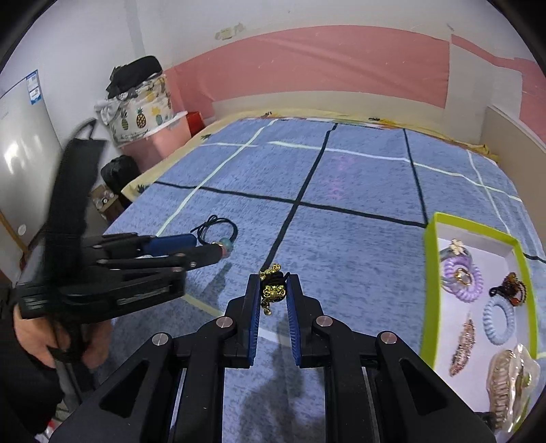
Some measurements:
Question: What depth would a depth sensor at the camera report for the pink bin at pixel column 160, row 136, in cm? Return JSON.
Answer: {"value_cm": 111.9}

Question: What is the distance between the pink bin at pixel column 160, row 136 and the lime-green tray at pixel column 431, row 273, measured point to point, in cm? Return JSON.
Answer: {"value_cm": 143.9}

Question: Guess how far the lime-green tray at pixel column 431, row 273 is from the lens. I need it in cm. Return JSON.
Answer: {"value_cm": 14.3}

Question: Please report the distance between the lens and point column 213, row 70. I need it in cm. Return JSON.
Answer: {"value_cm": 124.7}

Question: Along the viewing direction, how far away is point column 303, row 279, in cm? Return JSON.
Answer: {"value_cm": 17.9}

Question: What's the camera depth reading for point column 321, row 322, in cm? Return JSON.
Answer: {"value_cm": 7.6}

Question: Which of these is closer to the viewer: point column 344, row 312 or point column 405, row 198? Return JSON.
Answer: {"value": "point column 344, row 312"}

